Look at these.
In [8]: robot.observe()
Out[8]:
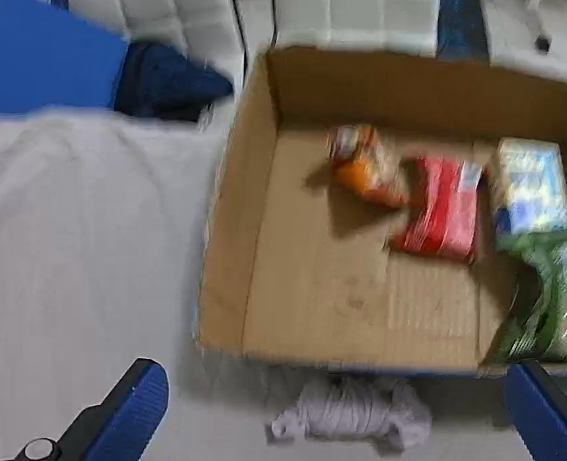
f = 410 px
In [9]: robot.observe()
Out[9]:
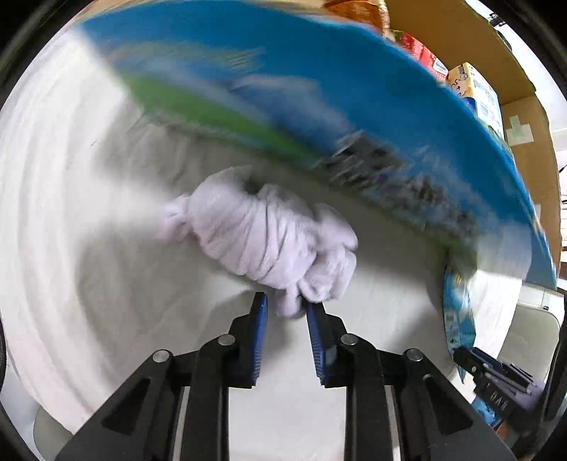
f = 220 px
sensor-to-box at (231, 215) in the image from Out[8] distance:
250mm
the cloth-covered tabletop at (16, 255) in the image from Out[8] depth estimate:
310mm
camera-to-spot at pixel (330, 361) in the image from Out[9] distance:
72mm
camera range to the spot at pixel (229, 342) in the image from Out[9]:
76mm
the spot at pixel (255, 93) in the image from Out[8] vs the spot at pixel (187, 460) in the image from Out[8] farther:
the spot at pixel (255, 93) in the image from Out[8]
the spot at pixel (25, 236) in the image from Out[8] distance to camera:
318mm
